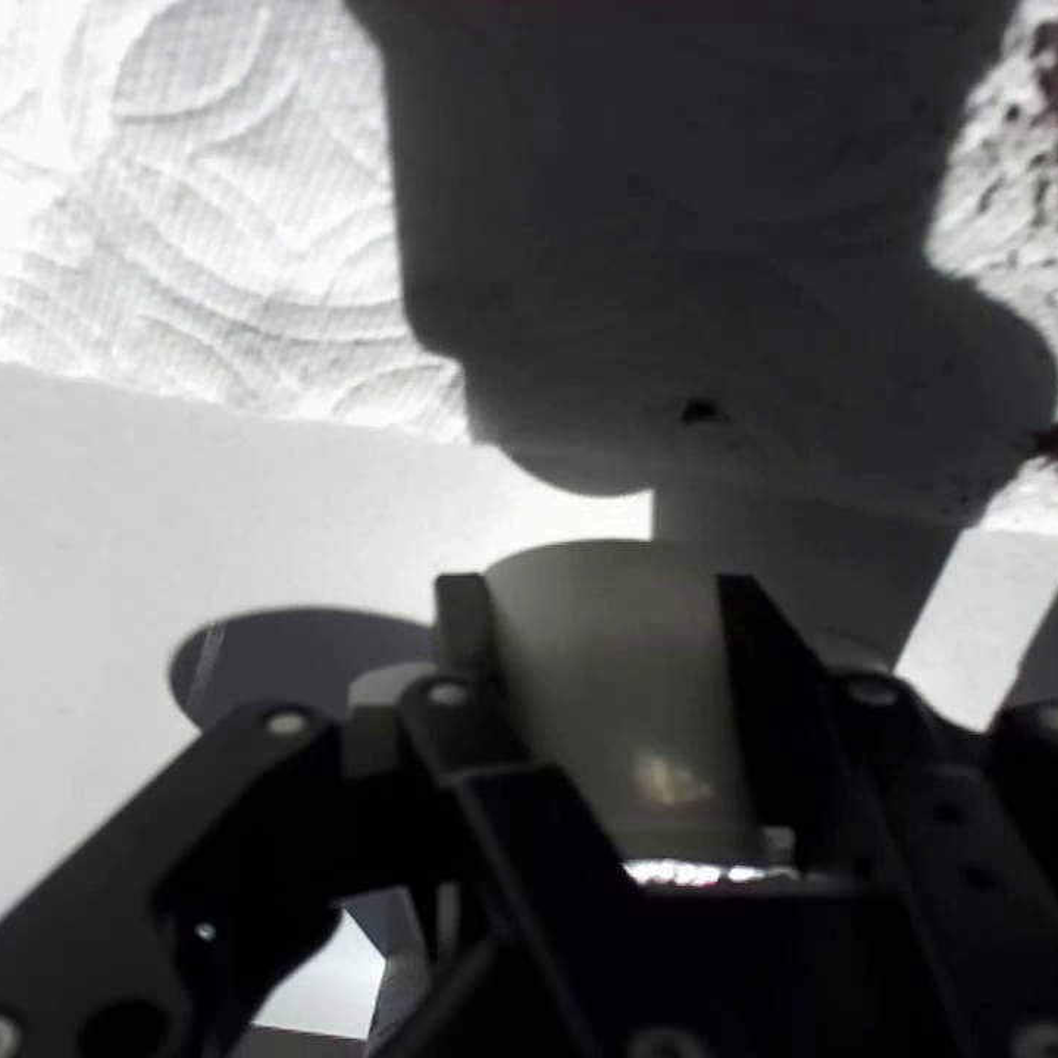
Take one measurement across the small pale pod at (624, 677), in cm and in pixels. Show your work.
Physical size ≈ 4.6 cm
Edges: (585, 543), (678, 860)
Size in the image = √((678 - 585)² + (860 - 543)²) = 330 px
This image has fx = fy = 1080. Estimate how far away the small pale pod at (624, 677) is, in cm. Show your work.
Depth = focal length × physical size / size in the image = 1080 × 4.6 / 330 = 15.1 cm
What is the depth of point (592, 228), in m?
0.132
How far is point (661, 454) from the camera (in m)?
0.164
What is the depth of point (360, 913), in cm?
37.5
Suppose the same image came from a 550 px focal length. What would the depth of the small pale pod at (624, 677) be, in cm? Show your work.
Depth = focal length × physical size / size in the image = 550 × 4.6 / 330 = 7.7 cm
